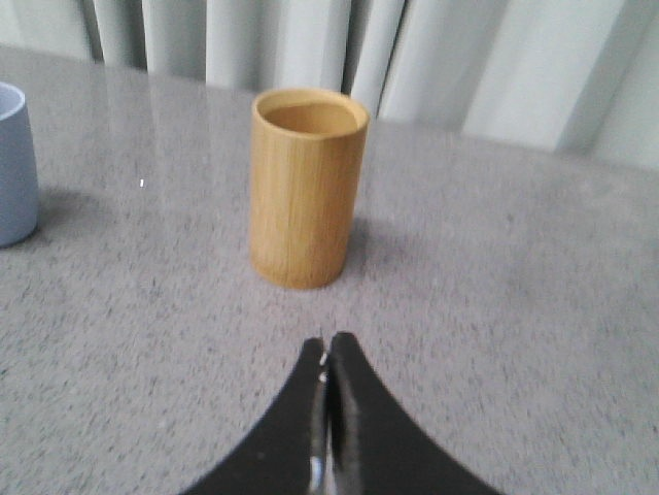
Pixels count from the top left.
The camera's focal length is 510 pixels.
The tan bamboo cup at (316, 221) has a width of 7 cm.
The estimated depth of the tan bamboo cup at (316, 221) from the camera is 35 cm.
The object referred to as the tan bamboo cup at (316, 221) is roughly 15 cm long.
